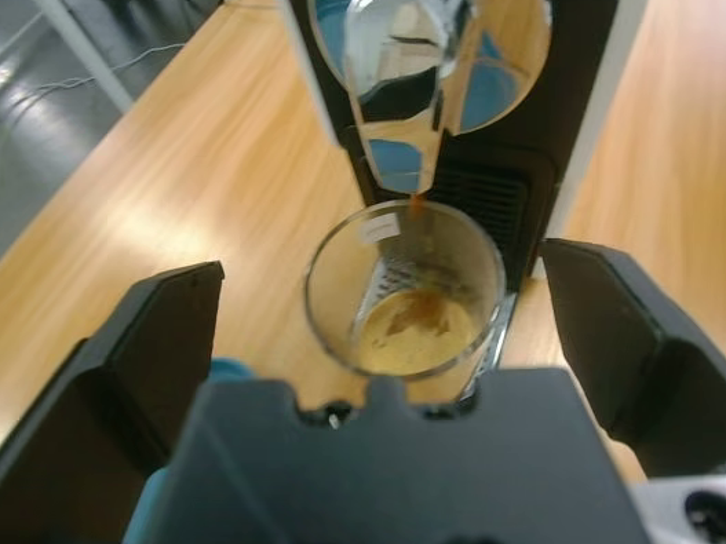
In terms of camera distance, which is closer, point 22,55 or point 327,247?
point 327,247

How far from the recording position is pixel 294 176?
13.15 inches

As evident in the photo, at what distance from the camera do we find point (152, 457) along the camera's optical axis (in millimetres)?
83

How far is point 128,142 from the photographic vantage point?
0.40 m

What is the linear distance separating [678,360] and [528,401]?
0.04 m

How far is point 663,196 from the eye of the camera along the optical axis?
0.846ft

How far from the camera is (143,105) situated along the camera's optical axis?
424 millimetres

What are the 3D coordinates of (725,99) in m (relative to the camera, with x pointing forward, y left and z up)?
(0.285, -0.261, 0.124)

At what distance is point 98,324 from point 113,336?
0.26m

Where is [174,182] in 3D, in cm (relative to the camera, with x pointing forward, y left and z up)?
(35.8, 15.9, 7.5)

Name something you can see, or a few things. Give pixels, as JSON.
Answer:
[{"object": "coffee", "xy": [409, 329]}]

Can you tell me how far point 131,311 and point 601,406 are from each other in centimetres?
10.1

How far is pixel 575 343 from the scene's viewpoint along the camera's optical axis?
3.82 inches

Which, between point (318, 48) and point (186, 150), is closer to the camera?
point (318, 48)

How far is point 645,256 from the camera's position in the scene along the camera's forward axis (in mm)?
241

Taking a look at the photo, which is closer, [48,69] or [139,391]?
[139,391]

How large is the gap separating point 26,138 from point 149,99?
6.257ft

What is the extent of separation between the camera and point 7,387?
28.7 centimetres
